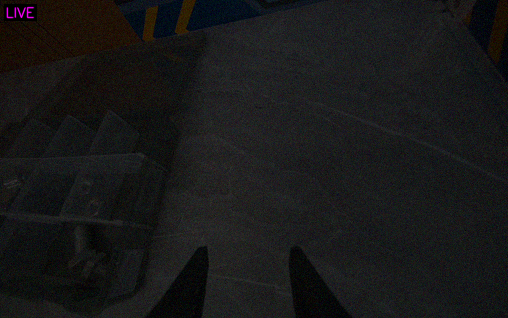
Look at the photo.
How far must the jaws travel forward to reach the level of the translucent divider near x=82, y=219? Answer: Roughly 6.6cm.
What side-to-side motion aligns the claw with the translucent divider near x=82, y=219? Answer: Maybe 15.7cm left.
